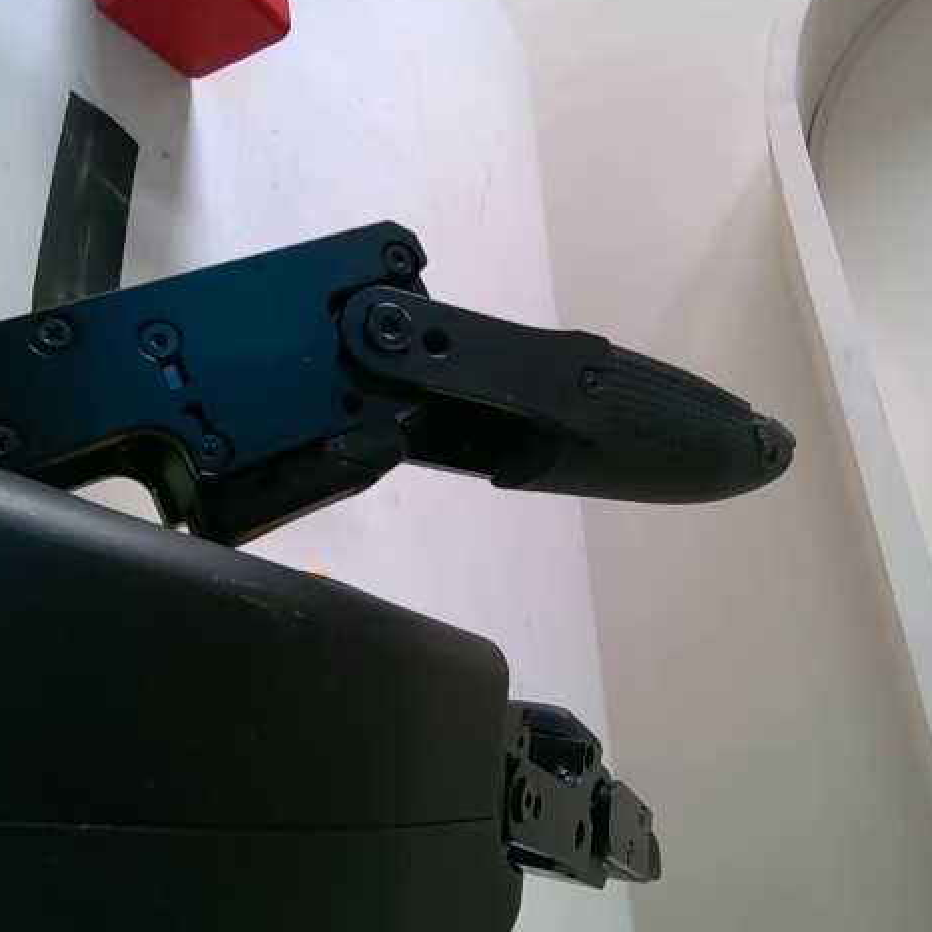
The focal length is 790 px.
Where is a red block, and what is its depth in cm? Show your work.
Pixel: (201, 19)
Opposite edges: (117, 24), (289, 24)
Apparent size = 289 - 117 = 172 px
Real size ~ 5.8 cm
Distance from the camera = focal length * real size / apparent size = 790 * 5.8 / 172 = 26.6 cm
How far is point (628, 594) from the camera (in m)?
0.72
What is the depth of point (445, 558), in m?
0.46
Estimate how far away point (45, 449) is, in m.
0.08
